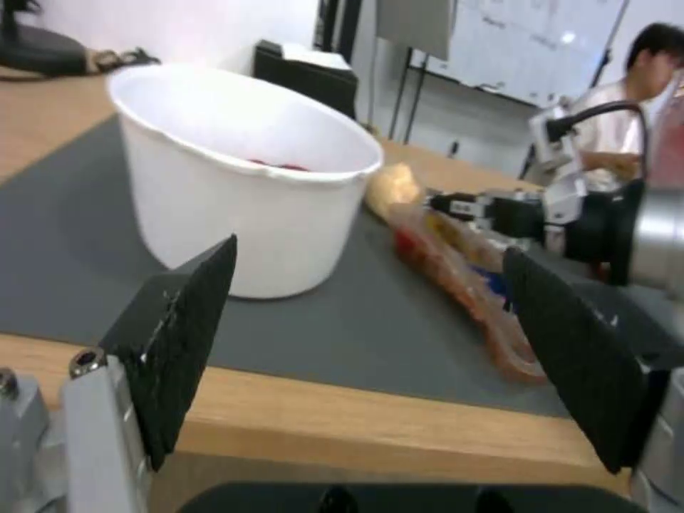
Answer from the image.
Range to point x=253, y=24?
about 78 cm

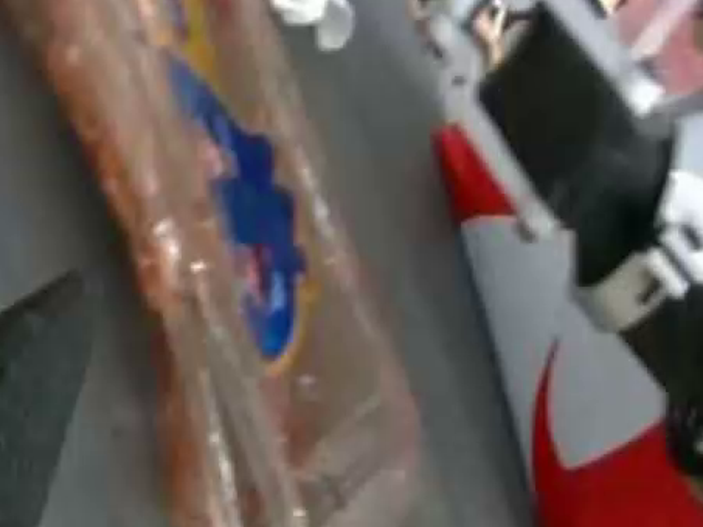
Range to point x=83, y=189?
about 20 cm

